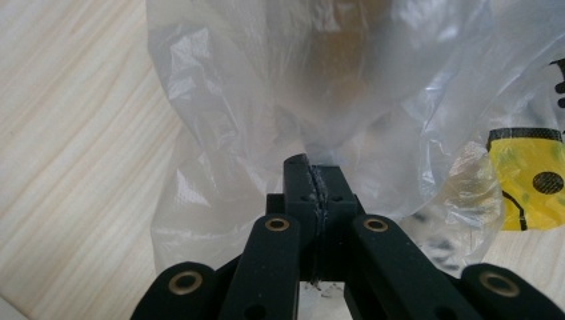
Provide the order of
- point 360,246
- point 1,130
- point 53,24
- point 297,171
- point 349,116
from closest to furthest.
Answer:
point 360,246
point 297,171
point 349,116
point 1,130
point 53,24

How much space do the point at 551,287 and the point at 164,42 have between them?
0.278 meters

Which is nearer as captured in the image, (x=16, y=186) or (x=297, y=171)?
(x=297, y=171)

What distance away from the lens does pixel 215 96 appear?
17.6cm

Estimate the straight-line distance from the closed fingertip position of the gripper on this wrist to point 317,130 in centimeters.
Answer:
2.2

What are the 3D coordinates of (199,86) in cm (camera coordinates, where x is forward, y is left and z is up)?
(18.0, 5.2, 4.6)

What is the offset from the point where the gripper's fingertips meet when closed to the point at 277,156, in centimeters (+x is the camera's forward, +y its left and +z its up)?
(4.0, 1.2, 0.9)

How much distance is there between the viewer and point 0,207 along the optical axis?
0.593 ft

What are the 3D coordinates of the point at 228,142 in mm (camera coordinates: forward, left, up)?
(176, 33, 11)

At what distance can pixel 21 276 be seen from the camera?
0.170m

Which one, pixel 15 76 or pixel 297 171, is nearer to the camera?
pixel 297 171

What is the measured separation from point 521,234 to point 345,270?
0.158 meters

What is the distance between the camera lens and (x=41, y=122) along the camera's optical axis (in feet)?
0.640

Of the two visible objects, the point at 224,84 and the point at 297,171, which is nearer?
the point at 297,171

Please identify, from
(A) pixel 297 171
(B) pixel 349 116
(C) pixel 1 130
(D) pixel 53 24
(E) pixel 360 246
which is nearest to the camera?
(E) pixel 360 246

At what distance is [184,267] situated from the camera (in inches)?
2.41

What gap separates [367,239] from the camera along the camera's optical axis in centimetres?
6.7

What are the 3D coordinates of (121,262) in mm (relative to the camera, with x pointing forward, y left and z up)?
(172, 96, -61)

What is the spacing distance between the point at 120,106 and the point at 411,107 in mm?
182

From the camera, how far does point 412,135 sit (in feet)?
0.418

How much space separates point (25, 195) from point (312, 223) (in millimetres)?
200

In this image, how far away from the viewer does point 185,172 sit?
18.3 cm

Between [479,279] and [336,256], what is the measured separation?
0.111 feet

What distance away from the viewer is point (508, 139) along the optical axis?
0.553 ft

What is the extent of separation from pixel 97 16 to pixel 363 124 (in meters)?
0.219

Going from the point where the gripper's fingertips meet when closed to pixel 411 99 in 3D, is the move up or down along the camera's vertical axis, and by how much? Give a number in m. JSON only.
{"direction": "up", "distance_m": 0.035}

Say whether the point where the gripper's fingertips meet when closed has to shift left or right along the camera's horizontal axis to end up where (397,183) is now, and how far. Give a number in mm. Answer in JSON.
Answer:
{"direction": "right", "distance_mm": 42}
